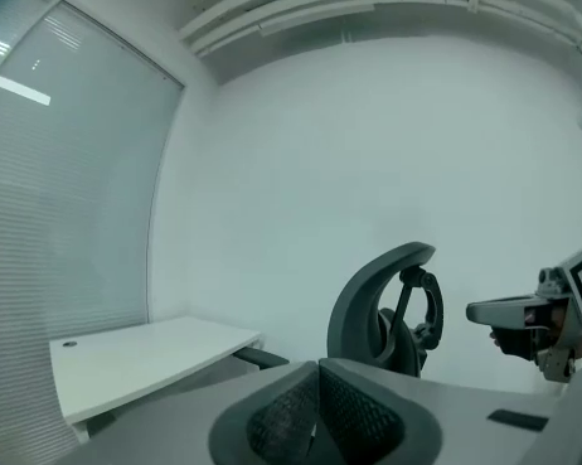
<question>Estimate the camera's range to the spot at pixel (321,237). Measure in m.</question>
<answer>0.844 meters</answer>
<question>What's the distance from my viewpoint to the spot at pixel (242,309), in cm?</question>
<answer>94.3 centimeters</answer>
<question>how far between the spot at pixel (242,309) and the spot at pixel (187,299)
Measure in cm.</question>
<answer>47.6 centimeters</answer>
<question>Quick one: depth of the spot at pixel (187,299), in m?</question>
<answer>1.142 meters</answer>
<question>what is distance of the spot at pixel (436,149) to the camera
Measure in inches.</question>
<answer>27.9 inches</answer>
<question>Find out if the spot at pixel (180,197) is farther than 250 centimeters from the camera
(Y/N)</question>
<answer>N</answer>
